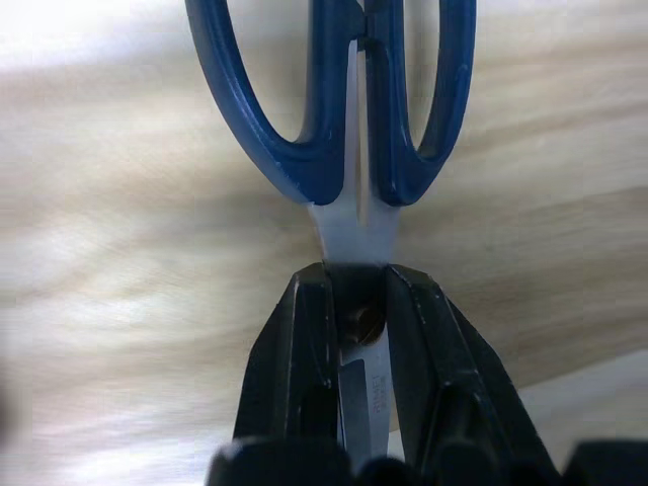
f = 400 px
Quick one: point (483, 255) or point (301, 271), which is farther out from the camera?
point (483, 255)
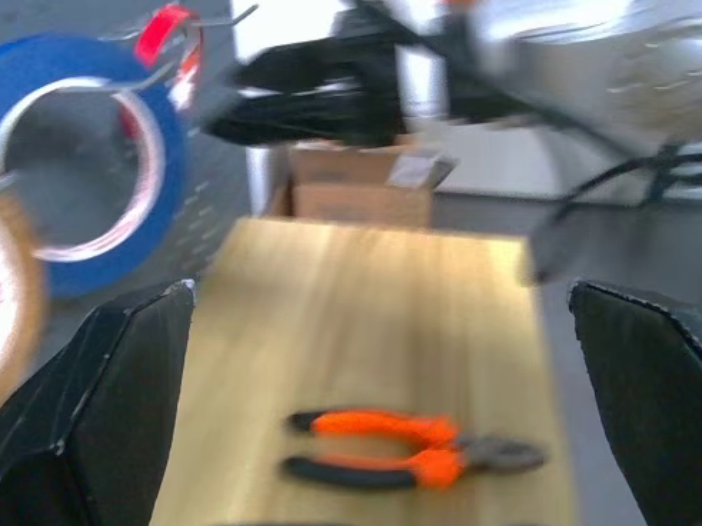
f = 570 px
Quick one: point (679, 42) or point (308, 468), which is farther out from the camera?
point (308, 468)
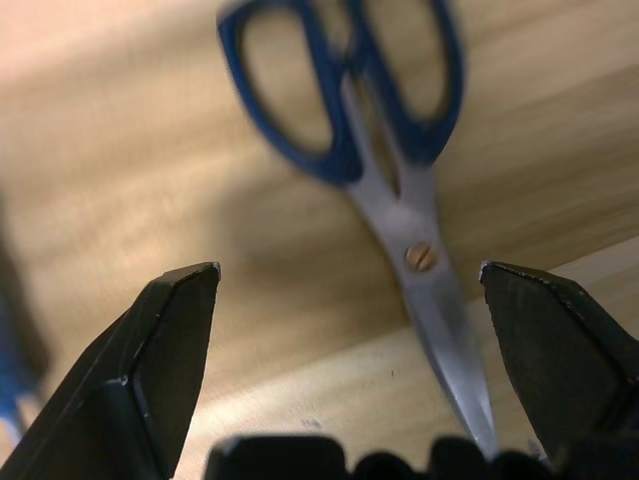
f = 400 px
Quick one: point (139, 441) or point (537, 240), which is farther out from the camera?
point (537, 240)
